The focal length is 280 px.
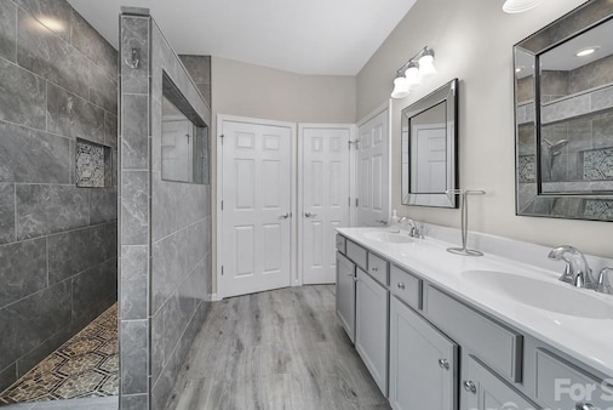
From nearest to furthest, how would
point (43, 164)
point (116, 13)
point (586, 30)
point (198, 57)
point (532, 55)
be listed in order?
1. point (586, 30)
2. point (532, 55)
3. point (43, 164)
4. point (116, 13)
5. point (198, 57)

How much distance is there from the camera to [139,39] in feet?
4.26

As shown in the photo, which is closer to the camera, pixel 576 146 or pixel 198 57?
pixel 576 146

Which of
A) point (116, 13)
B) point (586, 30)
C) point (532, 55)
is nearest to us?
point (586, 30)

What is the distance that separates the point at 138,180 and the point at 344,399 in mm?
1657

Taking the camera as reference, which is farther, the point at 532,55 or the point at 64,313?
the point at 64,313

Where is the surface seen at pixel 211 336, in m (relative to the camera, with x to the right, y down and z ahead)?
(-0.80, 1.08, 2.37)

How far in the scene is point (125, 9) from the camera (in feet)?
4.20

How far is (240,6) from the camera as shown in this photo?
2212 mm

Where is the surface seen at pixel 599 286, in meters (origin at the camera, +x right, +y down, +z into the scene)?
(0.94, 0.26, 0.99)

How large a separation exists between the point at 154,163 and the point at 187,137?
1156 mm

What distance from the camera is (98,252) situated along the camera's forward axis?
2524mm

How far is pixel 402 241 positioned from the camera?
210 centimetres

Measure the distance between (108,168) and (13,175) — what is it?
1.05 metres

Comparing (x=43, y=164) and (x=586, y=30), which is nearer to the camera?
(x=586, y=30)

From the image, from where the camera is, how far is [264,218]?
3.40 meters

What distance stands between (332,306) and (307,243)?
0.87 meters

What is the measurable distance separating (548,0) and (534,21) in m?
0.08

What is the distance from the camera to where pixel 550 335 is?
685 mm

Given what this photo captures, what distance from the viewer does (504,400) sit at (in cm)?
85

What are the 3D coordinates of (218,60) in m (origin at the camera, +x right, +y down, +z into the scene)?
(-1.01, -1.66, 3.10)

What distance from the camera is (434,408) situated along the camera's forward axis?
1165mm

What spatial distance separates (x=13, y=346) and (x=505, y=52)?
321 cm
